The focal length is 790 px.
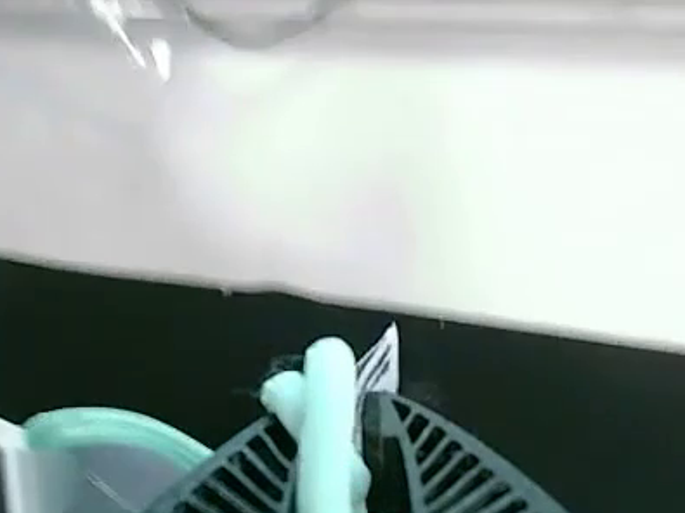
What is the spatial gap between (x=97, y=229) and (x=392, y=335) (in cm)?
26.6

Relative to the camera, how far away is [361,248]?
1.848 ft

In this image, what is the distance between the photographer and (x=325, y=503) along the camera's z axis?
102mm

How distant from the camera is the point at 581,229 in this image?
18.73 inches

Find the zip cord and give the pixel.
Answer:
[328,366]

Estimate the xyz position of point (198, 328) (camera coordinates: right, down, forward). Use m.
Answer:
(-0.114, 0.057, 0.633)

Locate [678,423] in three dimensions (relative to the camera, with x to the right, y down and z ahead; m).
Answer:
(0.208, 0.104, 0.476)

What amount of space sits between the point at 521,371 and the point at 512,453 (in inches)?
2.59

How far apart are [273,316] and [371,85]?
0.760ft

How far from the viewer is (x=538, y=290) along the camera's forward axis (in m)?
0.525

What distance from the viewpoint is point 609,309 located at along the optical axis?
20.12 inches

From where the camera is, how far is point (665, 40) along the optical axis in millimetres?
368

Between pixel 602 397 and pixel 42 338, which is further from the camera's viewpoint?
pixel 42 338

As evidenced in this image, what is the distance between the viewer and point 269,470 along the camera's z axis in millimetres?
110

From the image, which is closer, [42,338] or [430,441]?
[430,441]

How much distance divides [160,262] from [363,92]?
0.902ft

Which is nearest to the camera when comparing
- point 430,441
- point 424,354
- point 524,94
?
point 430,441

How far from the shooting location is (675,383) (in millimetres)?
498
